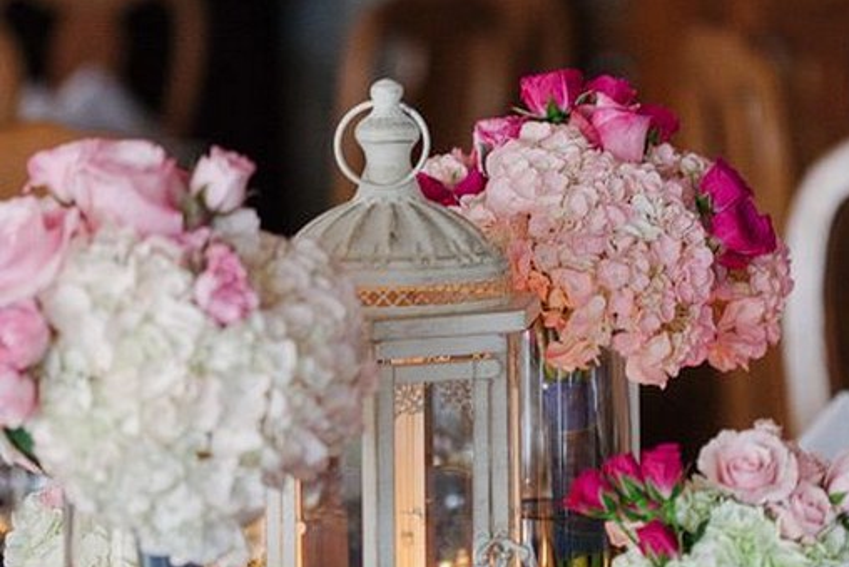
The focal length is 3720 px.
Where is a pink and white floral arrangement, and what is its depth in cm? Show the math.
Location: (620, 231)
Endpoints: (480, 121), (767, 345)
Size in pixels = sqrt((767 - 480)**2 + (345 - 121)**2) = 364 px
Physical size ~ 22.3 cm
Distance = focal length * physical size / size in pixels = 3720 * 22.3 / 364 = 227.9 cm
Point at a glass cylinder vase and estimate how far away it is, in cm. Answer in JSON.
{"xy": [565, 536], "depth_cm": 234.1}
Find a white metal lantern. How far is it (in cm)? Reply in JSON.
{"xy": [405, 517], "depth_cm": 216.1}
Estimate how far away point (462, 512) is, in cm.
217.5
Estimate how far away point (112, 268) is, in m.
1.919
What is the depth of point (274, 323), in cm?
193.0
